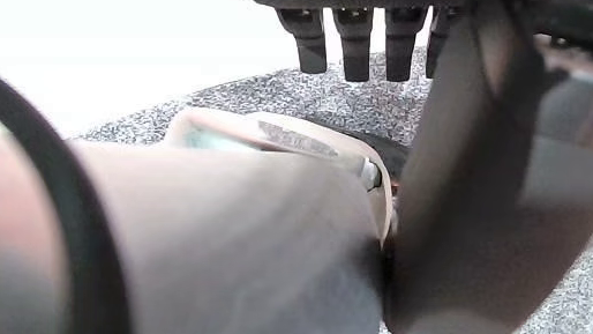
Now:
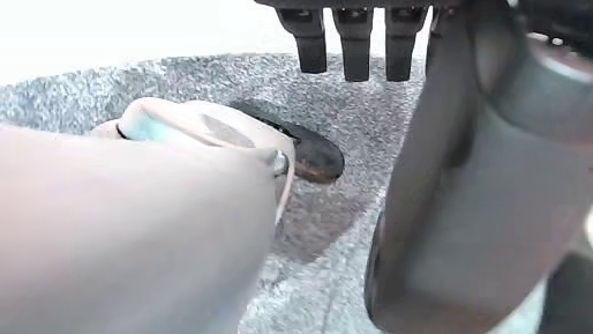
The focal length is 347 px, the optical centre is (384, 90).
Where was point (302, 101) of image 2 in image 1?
[368, 105]
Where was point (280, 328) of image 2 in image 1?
out of view
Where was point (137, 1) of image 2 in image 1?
[189, 31]
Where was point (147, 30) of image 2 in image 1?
[202, 59]
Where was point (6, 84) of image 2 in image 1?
[77, 136]
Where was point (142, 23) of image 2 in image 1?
[196, 52]
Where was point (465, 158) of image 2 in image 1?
on the gripper
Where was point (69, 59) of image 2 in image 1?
[133, 100]
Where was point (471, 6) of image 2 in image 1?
on the gripper
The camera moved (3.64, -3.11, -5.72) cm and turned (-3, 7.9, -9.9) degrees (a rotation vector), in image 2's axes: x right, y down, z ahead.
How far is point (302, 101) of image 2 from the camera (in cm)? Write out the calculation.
In image 1: (368, 105)
Lens distortion: small
With the camera's turn undone = (368, 105) rotated by (3, -7.9, 9.9) degrees = (319, 80)
Disparity in y = 80 - 101 = -21 px
Pixels from centre = 80 - 90 = -10 px
Depth = (focal length * move down - pixels from centre * move ahead) / disparity = (347 * (-3.11) - (-10) * (-5.72)) / (-21) = (-1079.17 - 57.2) / (-21) = -1136.37 / (-21) = 54.1 cm
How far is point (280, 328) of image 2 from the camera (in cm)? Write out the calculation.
In image 1: out of view, so can't triangulate
Depth ≈ 53.5 cm
